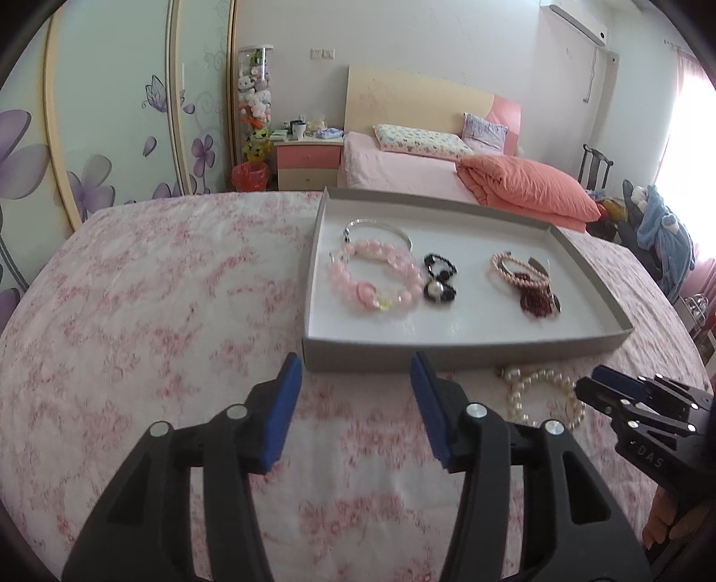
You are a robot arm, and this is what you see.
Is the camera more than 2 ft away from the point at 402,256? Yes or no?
no
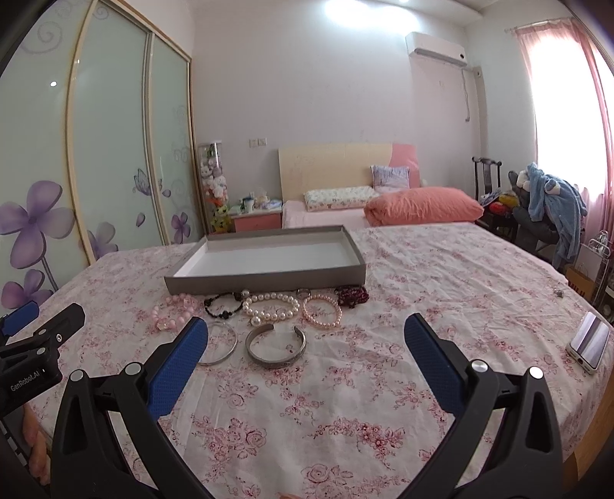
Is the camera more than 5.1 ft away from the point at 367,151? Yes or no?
yes
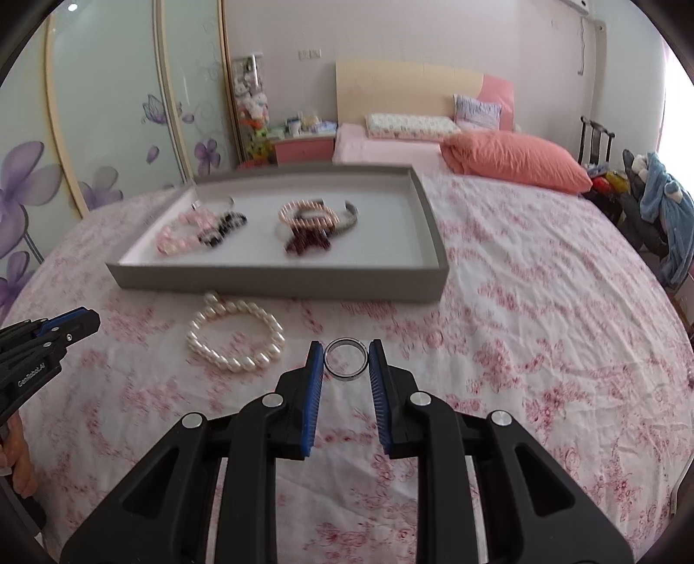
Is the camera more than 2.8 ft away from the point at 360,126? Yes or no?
yes
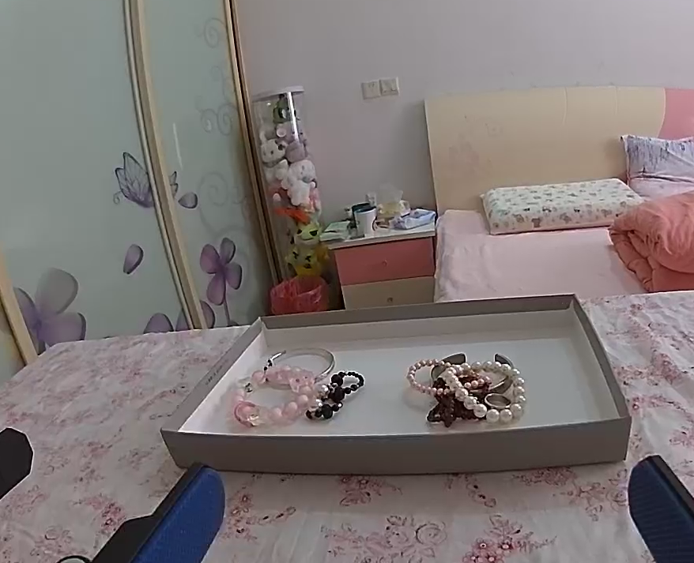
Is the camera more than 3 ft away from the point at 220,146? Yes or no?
yes
